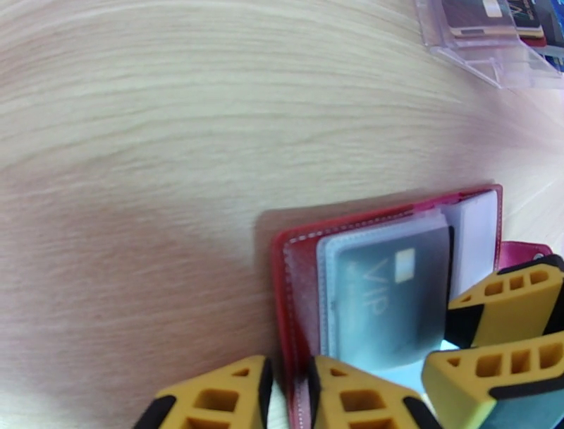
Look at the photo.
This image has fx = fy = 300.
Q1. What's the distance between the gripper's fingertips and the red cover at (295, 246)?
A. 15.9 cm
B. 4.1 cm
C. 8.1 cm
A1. B

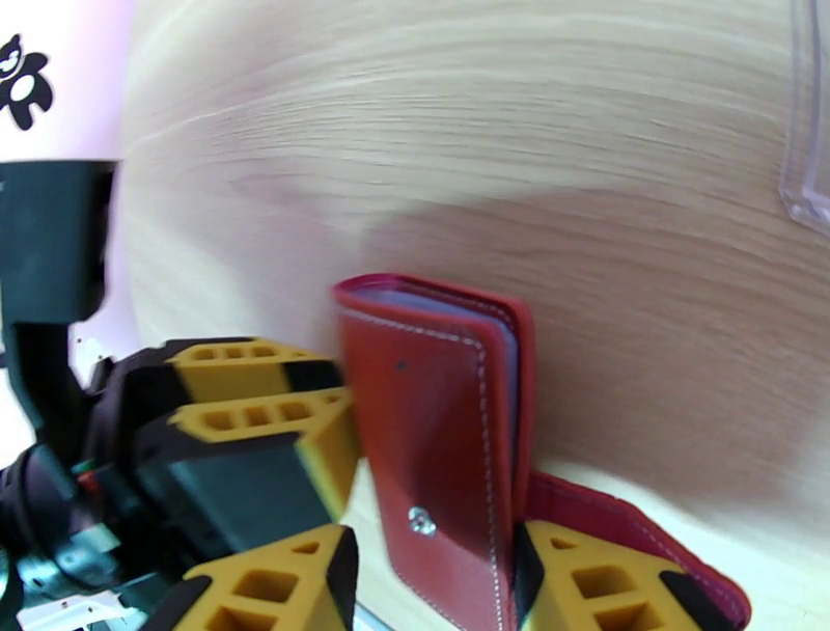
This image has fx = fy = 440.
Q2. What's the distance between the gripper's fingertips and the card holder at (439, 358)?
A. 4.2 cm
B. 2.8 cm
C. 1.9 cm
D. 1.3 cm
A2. A

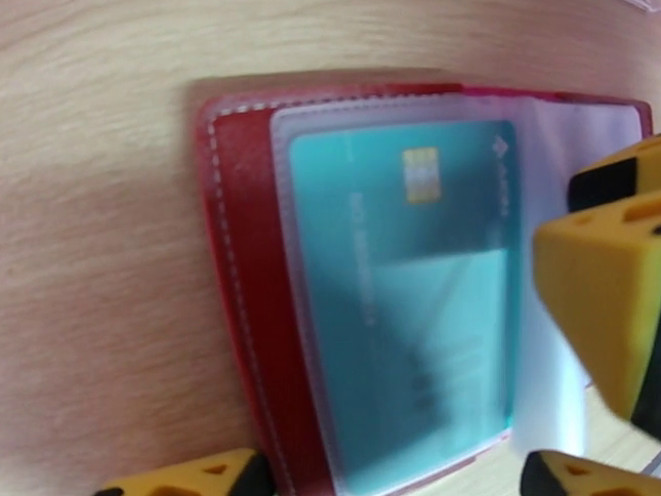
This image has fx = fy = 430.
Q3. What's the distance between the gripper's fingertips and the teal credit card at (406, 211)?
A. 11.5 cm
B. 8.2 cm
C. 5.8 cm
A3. C

